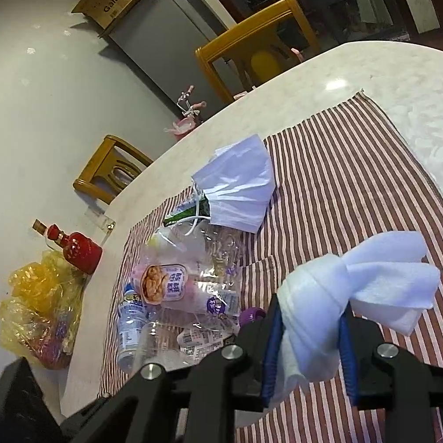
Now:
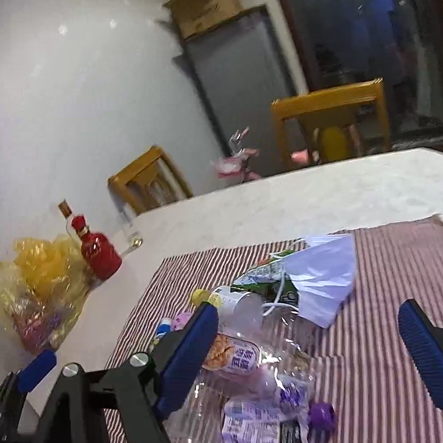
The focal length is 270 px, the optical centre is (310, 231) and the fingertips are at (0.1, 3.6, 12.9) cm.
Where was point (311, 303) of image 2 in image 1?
[228, 210]
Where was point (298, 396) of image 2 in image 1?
[223, 305]
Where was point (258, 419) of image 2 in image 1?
[206, 342]
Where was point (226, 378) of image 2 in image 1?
[170, 308]
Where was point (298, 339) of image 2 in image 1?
[223, 250]
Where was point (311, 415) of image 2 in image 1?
[240, 322]
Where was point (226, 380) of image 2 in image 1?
[172, 310]
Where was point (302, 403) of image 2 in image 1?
[230, 312]
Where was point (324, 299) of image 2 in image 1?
[243, 203]
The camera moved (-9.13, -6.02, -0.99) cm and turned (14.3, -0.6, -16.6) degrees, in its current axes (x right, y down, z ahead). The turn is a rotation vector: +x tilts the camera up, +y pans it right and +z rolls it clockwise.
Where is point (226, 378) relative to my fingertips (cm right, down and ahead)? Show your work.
Match in image 1: (170, 308)
Lens distortion: too large to triangulate
Depth ≈ 25.0 cm
Right of the camera ≈ -9.1 cm
Down from the camera ≈ 15.9 cm
From the fingertips = (right, down, depth) - fingertips = (-9.1, 15.9, 25.0) - (0.1, 3.6, 12.9) = (-9.2, 12.3, 12.1) cm
Between the fingers? no
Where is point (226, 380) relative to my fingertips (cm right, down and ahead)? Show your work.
Match in image 1: (172, 310)
Lens distortion: too large to triangulate
Depth ≈ 25.0 cm
Right of the camera ≈ -9.1 cm
Down from the camera ≈ 16.1 cm
From the fingertips = (right, down, depth) - fingertips = (-9.1, 16.1, 25.0) - (0.1, 3.6, 12.9) = (-9.2, 12.5, 12.1) cm
Between the fingers? no
